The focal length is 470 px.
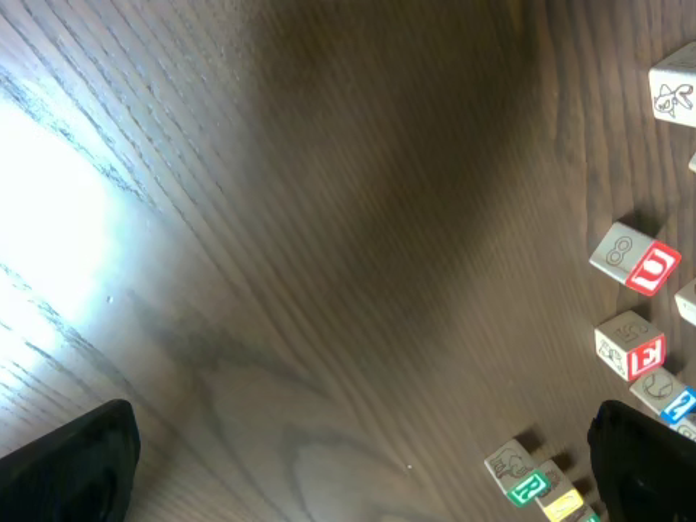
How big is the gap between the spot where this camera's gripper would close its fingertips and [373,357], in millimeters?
188

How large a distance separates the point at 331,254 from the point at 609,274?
17.2cm

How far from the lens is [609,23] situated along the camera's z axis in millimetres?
227

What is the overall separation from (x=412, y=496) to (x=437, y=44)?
31.3cm

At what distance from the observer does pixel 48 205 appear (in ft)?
0.645

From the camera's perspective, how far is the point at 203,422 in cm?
26.9

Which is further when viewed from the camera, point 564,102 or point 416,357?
point 416,357

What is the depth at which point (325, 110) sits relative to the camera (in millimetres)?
209

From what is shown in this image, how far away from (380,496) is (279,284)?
0.657 feet

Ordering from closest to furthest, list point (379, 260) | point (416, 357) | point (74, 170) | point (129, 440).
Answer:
point (129, 440)
point (74, 170)
point (379, 260)
point (416, 357)

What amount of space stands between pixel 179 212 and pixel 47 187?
0.051m

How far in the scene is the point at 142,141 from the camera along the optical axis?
0.640 feet

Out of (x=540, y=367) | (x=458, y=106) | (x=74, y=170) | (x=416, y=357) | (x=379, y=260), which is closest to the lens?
(x=74, y=170)

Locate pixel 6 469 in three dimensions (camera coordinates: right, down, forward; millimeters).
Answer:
(-48, 29, 67)

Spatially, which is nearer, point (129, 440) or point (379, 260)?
point (129, 440)

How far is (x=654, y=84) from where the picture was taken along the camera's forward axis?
0.246 meters

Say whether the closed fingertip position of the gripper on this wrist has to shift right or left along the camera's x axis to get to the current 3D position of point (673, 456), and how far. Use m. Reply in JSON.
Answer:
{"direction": "right", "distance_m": 0.048}

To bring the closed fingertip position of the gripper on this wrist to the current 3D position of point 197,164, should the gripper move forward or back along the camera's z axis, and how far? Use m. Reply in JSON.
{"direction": "forward", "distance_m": 0.110}

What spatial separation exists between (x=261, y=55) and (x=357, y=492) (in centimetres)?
29.0

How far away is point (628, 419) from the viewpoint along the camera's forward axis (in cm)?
8.1

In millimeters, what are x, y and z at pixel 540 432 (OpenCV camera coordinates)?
(151, 135, 364)

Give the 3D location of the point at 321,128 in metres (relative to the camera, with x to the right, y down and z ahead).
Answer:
(-0.012, -0.060, 0.212)

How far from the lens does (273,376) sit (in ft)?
0.876

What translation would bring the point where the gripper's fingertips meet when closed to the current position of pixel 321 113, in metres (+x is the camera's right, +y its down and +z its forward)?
(-0.013, -0.099, 0.114)

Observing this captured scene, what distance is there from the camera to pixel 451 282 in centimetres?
27.2

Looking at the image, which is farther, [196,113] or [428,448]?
[428,448]

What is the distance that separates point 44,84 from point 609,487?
0.215 metres
